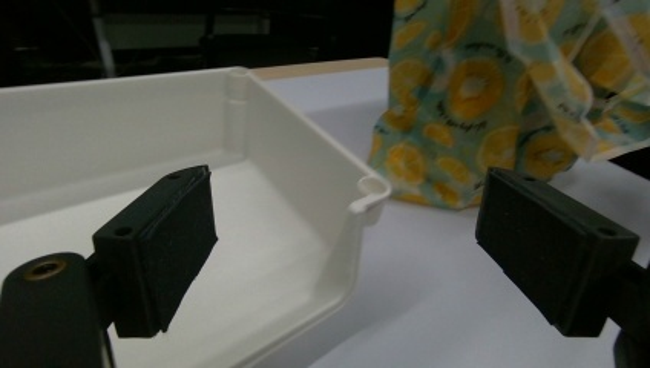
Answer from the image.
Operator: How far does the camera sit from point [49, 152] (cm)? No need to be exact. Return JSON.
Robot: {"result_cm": 23}
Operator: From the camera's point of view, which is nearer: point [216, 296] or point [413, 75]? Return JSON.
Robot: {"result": "point [216, 296]"}
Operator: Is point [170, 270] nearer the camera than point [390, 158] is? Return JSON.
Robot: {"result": true}
